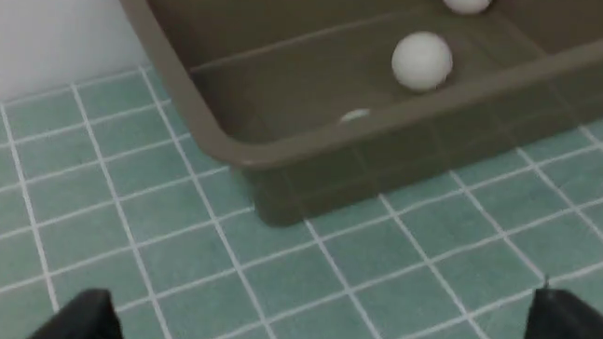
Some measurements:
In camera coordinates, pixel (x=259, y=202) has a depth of 45.3 cm.
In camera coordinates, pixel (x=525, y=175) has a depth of 50.6 cm.
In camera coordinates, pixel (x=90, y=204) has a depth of 49.9 cm.
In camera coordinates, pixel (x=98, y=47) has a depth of 57.9 cm.
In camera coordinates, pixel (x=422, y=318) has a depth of 43.2 cm.
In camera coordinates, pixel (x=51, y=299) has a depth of 44.9 cm.
